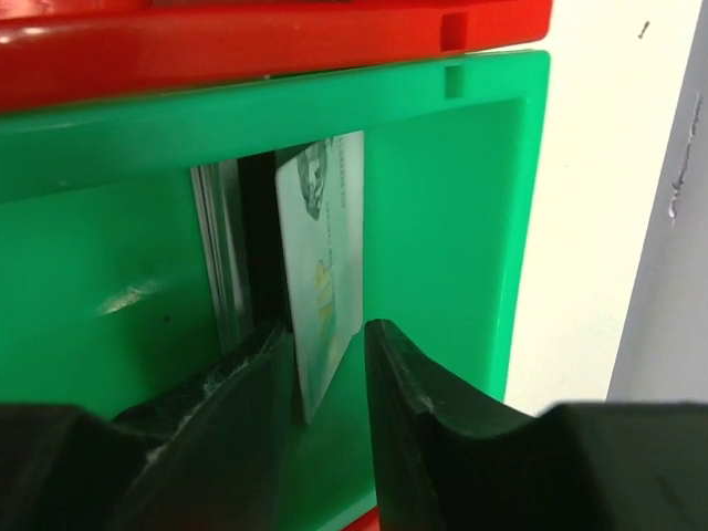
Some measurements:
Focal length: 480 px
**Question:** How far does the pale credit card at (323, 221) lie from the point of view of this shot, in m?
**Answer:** 0.148 m from the camera.

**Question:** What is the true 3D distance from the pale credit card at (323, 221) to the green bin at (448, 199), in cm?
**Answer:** It's about 3.8 cm.

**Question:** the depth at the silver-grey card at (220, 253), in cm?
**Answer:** I'd estimate 15.6 cm.

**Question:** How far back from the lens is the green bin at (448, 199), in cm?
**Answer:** It's about 14.3 cm away.

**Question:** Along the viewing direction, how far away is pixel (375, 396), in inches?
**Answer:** 4.3 in or so.

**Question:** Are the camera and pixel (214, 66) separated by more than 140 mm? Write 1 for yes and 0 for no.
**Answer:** 0

